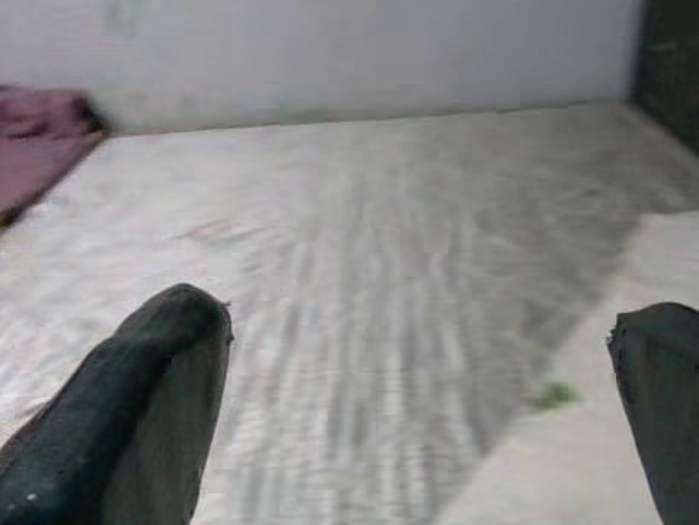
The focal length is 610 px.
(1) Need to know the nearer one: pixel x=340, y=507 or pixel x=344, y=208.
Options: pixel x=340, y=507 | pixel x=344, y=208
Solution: pixel x=340, y=507
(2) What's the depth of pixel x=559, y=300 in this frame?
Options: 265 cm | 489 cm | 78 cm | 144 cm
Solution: 78 cm
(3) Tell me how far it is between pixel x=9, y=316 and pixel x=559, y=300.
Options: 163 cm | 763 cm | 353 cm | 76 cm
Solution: 76 cm
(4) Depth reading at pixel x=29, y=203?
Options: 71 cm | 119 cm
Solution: 119 cm
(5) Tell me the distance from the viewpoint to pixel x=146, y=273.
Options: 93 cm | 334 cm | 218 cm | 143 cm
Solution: 93 cm
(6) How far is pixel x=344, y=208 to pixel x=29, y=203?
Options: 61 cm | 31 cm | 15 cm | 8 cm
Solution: 61 cm
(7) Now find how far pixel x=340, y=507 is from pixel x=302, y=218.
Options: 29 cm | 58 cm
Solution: 58 cm
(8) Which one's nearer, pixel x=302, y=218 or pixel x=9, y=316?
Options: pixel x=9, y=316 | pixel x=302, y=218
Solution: pixel x=9, y=316
